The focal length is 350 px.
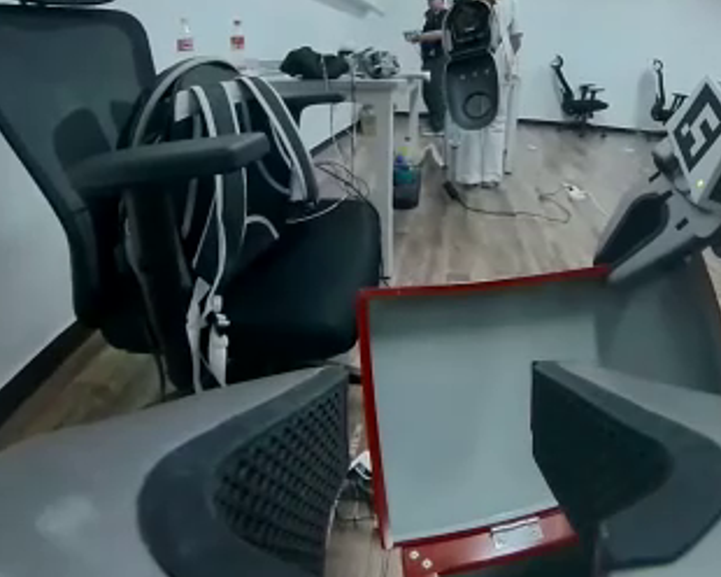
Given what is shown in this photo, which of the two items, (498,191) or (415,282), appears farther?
(498,191)

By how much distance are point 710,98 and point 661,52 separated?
17.628 ft

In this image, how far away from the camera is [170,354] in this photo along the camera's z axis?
51.9cm

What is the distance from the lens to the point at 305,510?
0.272 ft

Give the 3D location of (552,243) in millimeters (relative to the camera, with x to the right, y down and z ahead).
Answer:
(934, -193, 1561)

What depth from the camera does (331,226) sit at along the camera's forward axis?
0.81 meters

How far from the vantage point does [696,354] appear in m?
0.27

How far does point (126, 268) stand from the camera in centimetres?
61.4

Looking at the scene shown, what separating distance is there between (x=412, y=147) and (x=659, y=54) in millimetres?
4326

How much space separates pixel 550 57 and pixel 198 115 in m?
4.80

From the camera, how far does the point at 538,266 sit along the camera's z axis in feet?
4.63

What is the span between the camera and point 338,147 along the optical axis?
3.08 metres

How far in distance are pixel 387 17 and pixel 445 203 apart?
11.542 ft

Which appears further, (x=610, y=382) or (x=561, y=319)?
(x=561, y=319)

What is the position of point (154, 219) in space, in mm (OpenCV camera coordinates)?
(-236, -67, 386)

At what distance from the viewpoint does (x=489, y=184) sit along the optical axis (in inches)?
88.46

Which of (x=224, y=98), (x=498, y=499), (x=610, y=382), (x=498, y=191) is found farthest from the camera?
(x=498, y=191)

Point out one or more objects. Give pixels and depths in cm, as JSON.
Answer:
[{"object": "lid", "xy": [466, 403], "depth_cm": 27.7}]
